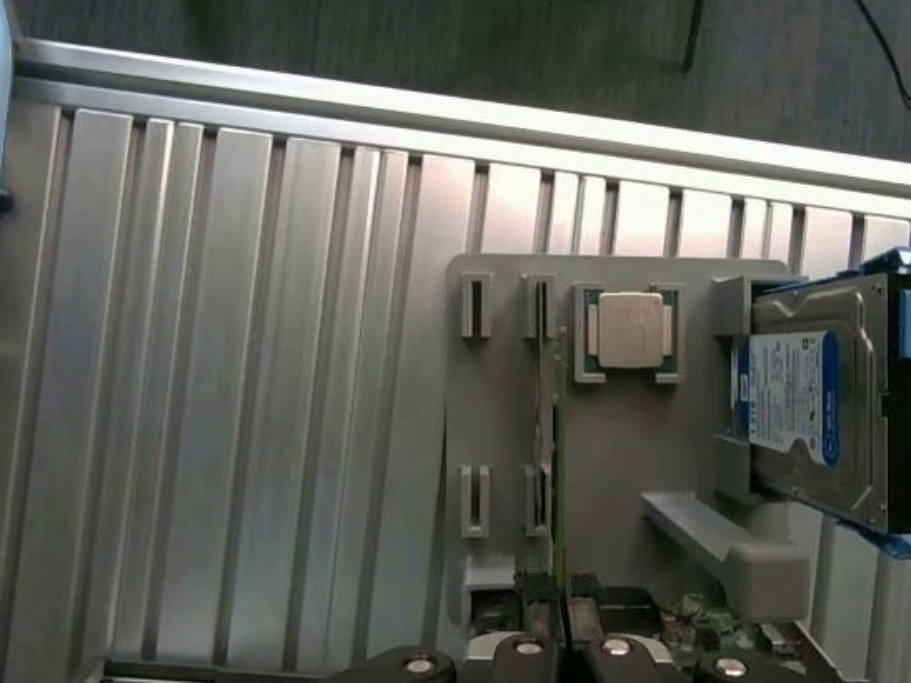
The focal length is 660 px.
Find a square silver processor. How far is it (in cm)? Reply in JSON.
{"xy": [628, 315], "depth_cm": 37.8}
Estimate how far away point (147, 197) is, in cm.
37.6
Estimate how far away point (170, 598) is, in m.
0.373
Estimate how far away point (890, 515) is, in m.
0.250
